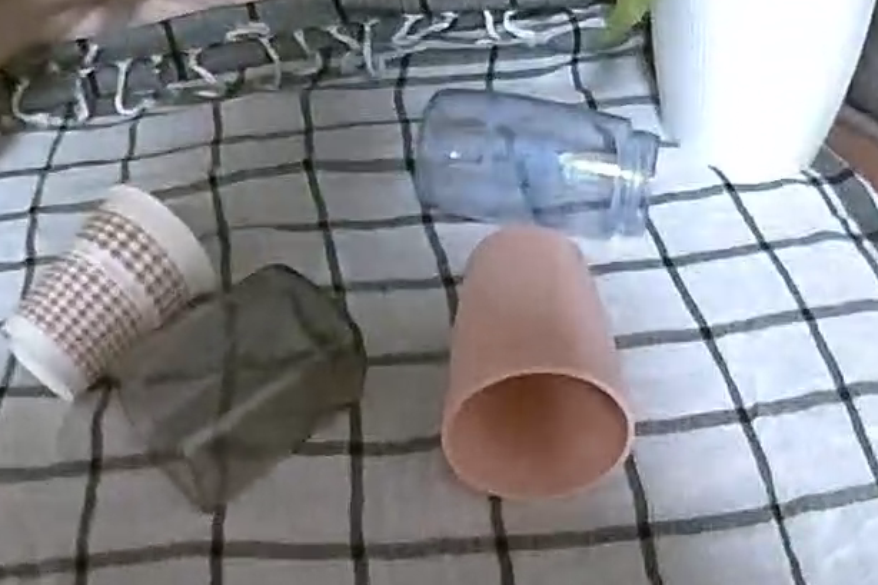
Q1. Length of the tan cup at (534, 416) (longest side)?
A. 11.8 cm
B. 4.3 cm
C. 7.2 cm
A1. A. 11.8 cm

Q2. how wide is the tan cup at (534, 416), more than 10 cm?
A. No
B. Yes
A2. A. No

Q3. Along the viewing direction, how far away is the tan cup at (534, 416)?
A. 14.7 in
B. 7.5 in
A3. A. 14.7 in

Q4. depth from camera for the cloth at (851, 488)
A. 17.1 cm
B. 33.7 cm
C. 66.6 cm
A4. B. 33.7 cm

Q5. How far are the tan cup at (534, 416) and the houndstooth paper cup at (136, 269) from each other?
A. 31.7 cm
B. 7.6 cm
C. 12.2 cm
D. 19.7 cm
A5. D. 19.7 cm

